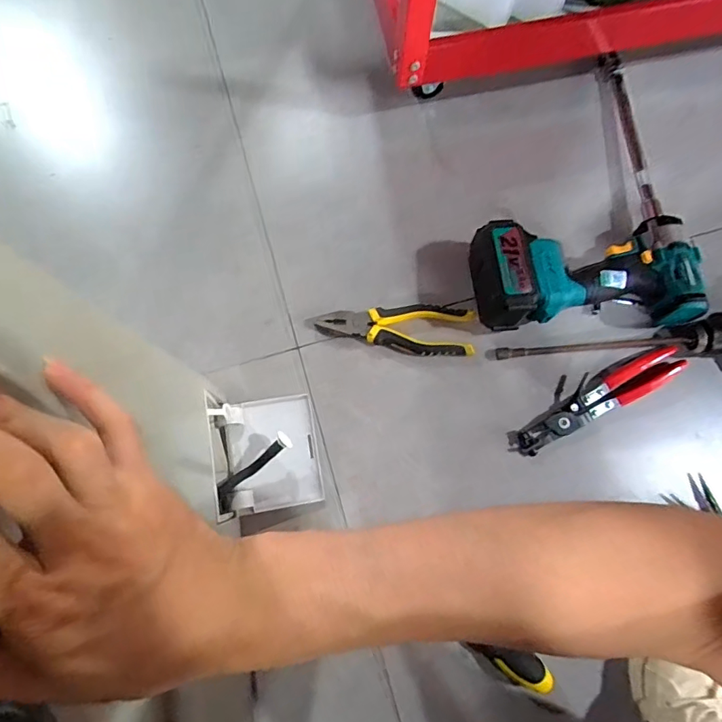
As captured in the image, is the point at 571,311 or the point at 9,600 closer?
the point at 9,600

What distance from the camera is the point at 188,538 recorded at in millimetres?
219

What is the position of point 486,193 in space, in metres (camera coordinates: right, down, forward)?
(0.155, -0.206, 0.608)

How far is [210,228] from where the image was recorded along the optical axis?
0.62m

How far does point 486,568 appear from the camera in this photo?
0.723 feet

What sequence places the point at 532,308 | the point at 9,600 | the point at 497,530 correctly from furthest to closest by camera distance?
the point at 532,308
the point at 497,530
the point at 9,600

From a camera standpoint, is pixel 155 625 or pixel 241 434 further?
pixel 241 434

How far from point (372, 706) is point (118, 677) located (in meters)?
0.39

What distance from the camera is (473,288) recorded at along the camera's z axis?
22.66 inches

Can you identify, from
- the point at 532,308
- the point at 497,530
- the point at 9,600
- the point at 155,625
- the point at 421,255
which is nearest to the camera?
the point at 9,600

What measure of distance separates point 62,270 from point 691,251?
703 millimetres

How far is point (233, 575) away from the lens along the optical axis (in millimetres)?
215

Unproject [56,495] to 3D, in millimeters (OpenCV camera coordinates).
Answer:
(-109, 48, 177)

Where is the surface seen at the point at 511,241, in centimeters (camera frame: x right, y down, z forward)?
(15.7, -12.4, 51.3)

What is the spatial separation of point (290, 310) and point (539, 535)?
42.4cm

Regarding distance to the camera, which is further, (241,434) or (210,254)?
(210,254)

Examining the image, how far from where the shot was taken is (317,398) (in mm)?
568

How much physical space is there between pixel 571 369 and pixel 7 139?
0.73 metres

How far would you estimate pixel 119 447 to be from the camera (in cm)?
21.6

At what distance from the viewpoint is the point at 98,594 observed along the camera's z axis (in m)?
0.19

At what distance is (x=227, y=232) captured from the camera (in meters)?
0.61

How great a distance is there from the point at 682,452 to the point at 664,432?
0.03m

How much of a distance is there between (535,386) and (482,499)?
0.14m
